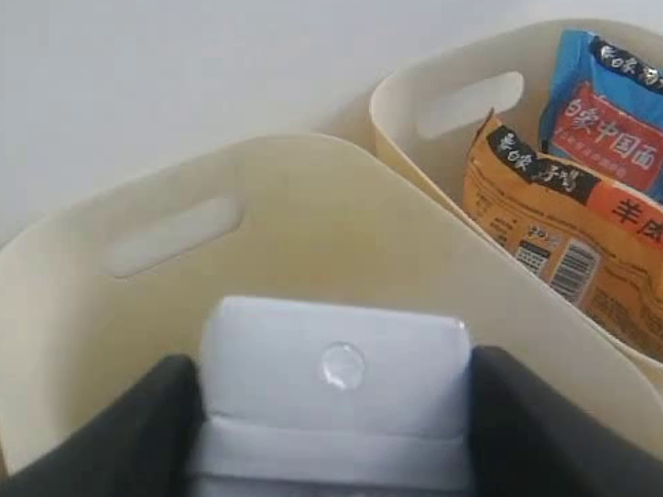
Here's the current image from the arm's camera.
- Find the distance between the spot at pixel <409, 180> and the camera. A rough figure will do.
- 12 inches.
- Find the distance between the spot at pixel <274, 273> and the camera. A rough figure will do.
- 14 inches.
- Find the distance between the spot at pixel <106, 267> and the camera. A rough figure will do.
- 13 inches.
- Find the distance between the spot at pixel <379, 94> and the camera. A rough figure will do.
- 14 inches.
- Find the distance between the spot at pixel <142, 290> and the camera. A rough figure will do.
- 13 inches.
